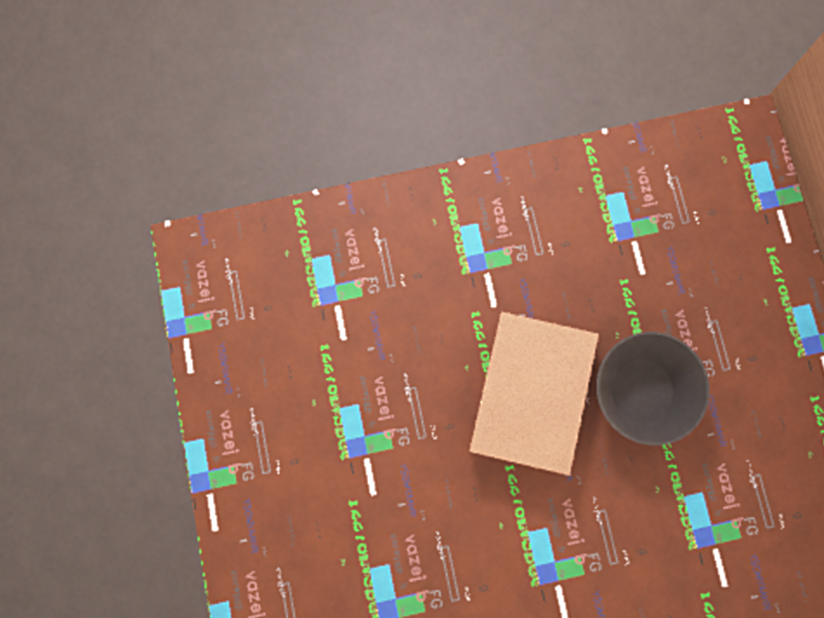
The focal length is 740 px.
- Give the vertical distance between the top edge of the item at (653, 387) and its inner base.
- 7.1 cm
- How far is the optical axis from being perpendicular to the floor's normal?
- 80°
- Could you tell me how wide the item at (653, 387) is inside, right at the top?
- 15.6 cm
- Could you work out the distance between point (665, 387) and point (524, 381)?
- 22.9 cm
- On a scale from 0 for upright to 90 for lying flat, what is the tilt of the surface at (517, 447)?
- 90°
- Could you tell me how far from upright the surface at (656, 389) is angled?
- 90°
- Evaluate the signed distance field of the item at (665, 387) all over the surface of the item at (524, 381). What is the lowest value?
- 1.1 cm
